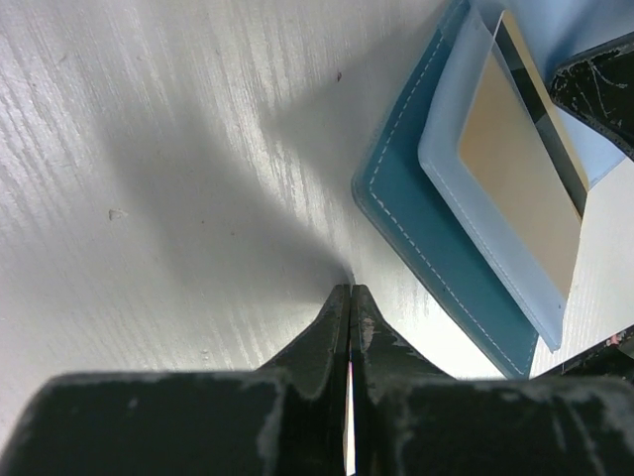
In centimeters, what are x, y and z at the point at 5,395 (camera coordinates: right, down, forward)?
(-8.4, 4.3, 12.4)

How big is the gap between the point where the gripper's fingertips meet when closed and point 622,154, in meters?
0.133

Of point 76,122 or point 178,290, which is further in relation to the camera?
point 178,290

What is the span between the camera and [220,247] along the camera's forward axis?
0.128 m

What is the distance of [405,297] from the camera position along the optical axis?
0.161 m

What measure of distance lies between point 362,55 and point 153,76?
0.178 ft

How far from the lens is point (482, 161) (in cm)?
10.7

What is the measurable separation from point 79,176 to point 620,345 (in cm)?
31.3

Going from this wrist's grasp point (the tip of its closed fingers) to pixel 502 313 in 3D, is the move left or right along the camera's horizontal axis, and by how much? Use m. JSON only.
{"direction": "right", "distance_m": 0.047}

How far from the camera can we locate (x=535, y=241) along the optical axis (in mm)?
125

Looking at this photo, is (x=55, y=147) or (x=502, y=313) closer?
(x=55, y=147)

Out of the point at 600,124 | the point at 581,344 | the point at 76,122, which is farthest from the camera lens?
the point at 581,344

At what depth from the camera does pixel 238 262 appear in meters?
0.131

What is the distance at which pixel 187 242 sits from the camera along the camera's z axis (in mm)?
123

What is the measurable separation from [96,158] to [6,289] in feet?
0.132

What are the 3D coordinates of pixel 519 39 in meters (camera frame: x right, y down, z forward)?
(0.060, -0.059, 0.122)

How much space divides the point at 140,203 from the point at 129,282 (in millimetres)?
23

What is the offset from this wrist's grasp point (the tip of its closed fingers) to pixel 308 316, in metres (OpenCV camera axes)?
(-0.015, 0.008, 0.000)

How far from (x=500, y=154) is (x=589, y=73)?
0.137ft

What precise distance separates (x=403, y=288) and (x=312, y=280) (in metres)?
0.038

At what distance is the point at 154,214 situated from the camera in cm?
11.7

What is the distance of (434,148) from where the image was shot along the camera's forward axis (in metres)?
0.094

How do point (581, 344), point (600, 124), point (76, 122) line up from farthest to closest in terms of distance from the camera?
point (581, 344), point (600, 124), point (76, 122)

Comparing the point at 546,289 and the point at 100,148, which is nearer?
the point at 100,148

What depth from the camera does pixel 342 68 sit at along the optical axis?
0.118 meters

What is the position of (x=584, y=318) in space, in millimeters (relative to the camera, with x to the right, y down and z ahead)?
(143, 43, 215)

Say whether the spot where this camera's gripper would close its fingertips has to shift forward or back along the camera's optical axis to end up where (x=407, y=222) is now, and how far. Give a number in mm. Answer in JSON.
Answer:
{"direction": "back", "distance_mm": 45}
